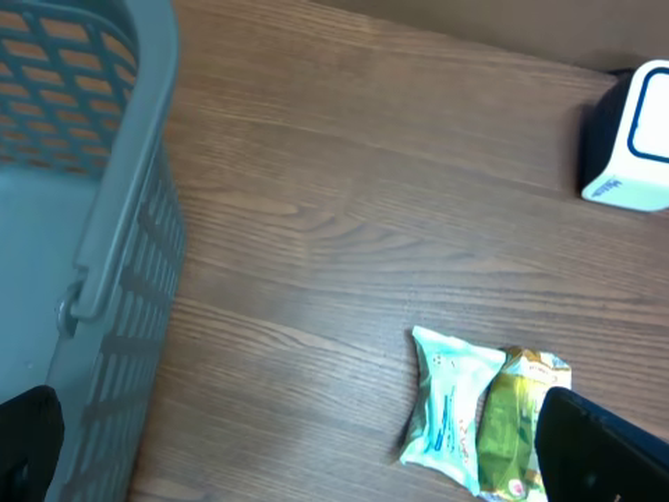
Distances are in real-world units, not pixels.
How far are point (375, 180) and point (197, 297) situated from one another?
0.733ft

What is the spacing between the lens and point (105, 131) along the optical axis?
0.343 m

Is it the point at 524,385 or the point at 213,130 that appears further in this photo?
the point at 213,130

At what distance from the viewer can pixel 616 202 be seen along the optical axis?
1.658 ft

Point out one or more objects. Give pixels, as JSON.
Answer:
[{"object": "grey mesh basket", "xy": [109, 251]}]

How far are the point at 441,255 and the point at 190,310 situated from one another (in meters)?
0.260

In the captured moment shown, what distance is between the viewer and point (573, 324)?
0.476 meters

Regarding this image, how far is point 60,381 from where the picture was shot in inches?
6.51

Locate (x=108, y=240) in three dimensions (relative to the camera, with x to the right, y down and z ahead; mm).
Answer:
(-87, -4, 166)

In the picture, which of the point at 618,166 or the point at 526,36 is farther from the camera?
the point at 526,36

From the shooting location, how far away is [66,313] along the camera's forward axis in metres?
0.165

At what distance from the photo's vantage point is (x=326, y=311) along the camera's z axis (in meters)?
0.451

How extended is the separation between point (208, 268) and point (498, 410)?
300 mm

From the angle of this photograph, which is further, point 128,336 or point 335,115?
point 335,115

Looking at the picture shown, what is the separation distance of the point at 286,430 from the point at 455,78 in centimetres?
42.5

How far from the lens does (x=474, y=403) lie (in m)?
0.417

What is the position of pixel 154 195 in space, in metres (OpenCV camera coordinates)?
(-0.110, -0.034, 0.267)

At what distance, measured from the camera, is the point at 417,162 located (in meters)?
0.503
